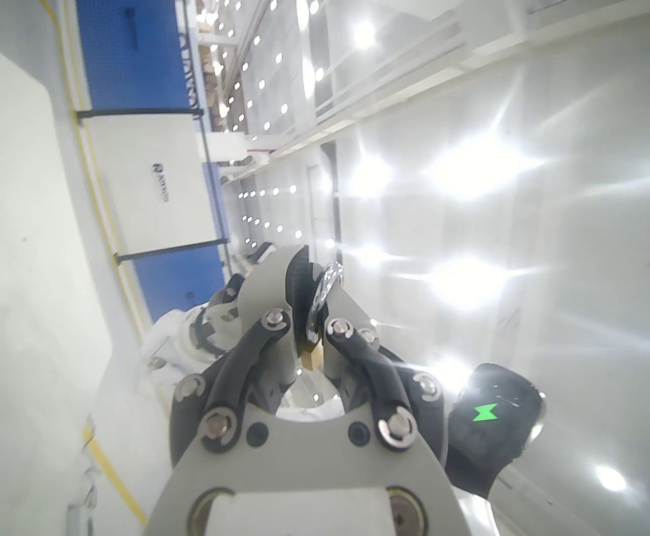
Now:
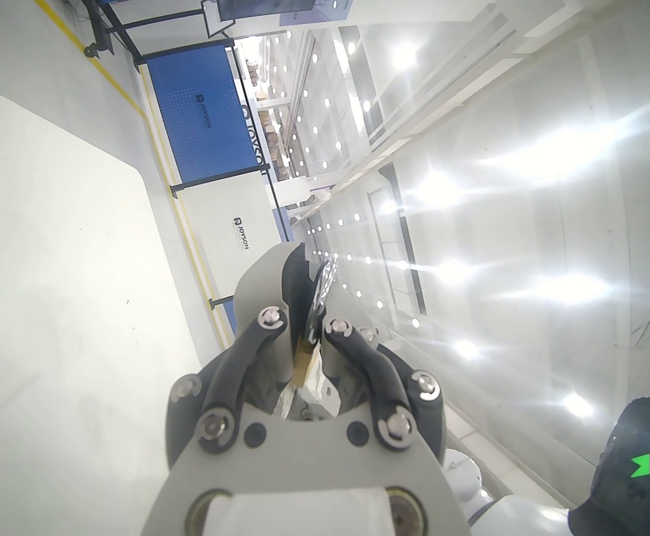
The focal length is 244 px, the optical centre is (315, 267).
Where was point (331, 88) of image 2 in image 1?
[286, 44]
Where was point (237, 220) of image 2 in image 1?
[158, 167]
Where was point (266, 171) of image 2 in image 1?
[199, 117]
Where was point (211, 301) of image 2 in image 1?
[117, 256]
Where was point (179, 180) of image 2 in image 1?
[87, 106]
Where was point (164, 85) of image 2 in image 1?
out of view
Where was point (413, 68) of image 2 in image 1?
[371, 49]
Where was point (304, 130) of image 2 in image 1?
[249, 80]
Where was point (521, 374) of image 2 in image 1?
[411, 346]
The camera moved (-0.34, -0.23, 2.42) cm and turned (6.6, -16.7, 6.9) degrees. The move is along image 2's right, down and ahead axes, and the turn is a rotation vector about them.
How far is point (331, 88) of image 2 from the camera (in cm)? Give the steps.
Same point in image 1: (286, 44)
Lens distortion: too large to triangulate
Depth by eye ≈ 571.5 cm
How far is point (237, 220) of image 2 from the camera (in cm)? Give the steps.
Same point in image 1: (158, 167)
Lens distortion: small
Without the rotation = (158, 167) rotated by (-6.6, 16.7, -6.9) degrees = (241, 221)
Shift in x = 241 - 237 = 4 px, too small to triangulate
Depth by eye ≈ 295.2 cm
